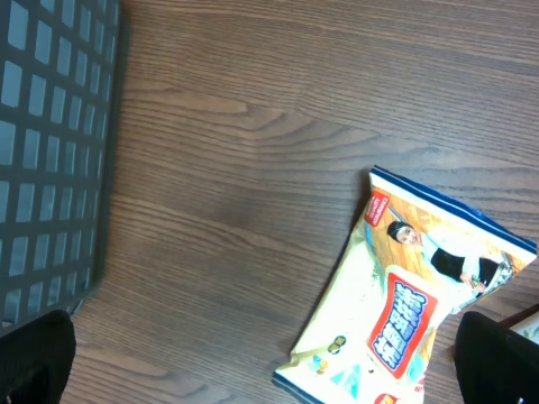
| the bag at 430,256 lateral displacement from the jaws (cm; positive means right) | 13 |
| the bag at 430,256 depth along approach from fingertips (cm) | 16 |
